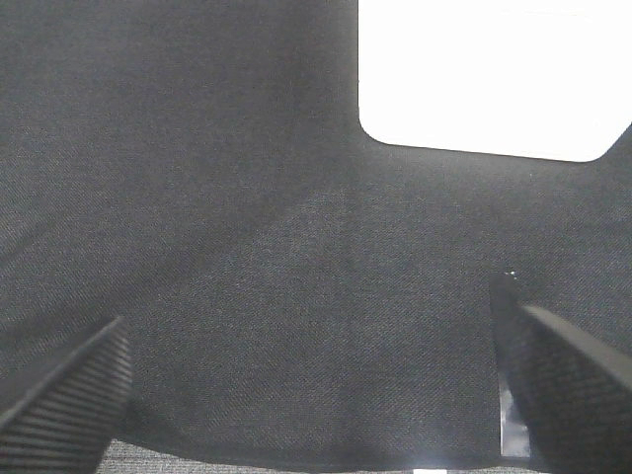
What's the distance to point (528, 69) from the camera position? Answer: Around 35.4 centimetres.
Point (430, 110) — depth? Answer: Around 40.1 centimetres.
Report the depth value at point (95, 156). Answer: Around 43.2 centimetres.
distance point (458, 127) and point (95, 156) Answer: Around 31.2 centimetres.
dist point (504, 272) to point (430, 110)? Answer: Around 14.0 centimetres.
